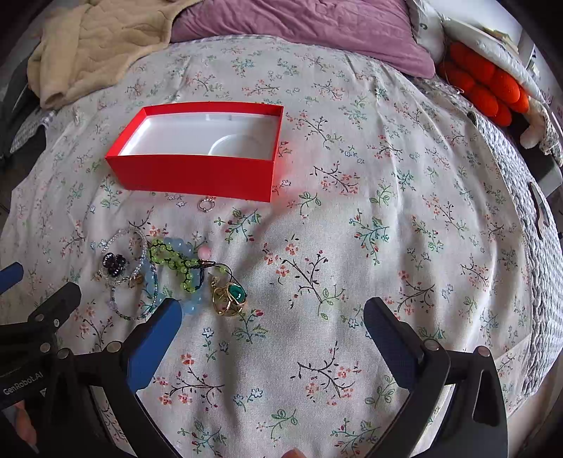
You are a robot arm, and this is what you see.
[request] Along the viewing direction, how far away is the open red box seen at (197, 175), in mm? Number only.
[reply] 186
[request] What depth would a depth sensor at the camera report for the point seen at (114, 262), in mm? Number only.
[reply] 167
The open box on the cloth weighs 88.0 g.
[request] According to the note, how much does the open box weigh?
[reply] 88.0 g
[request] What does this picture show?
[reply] A gripper is held over a floral cloth with a pile of beaded jewellery and an open box on it.
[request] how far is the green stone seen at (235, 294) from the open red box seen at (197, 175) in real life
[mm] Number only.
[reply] 111
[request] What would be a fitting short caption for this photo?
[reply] Jewellery and a box on floral fabric
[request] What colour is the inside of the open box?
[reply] White
